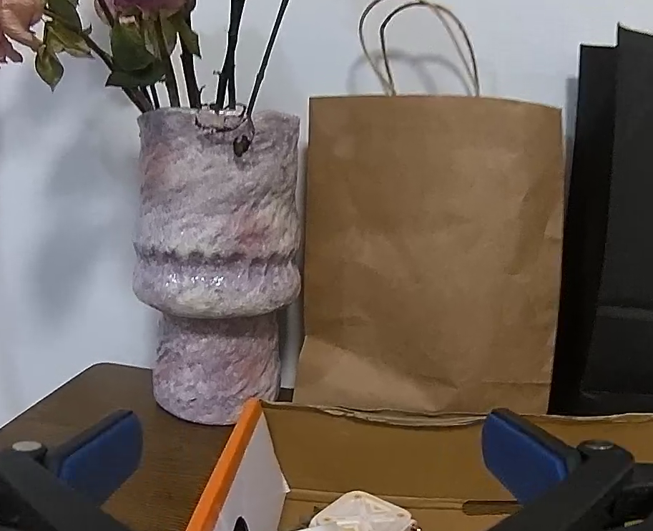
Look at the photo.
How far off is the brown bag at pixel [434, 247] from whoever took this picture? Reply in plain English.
Its depth is about 15.2 inches.
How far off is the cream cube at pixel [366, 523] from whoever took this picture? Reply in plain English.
Its depth is about 9.5 inches.
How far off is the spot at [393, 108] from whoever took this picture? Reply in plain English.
Its depth is about 15.5 inches.
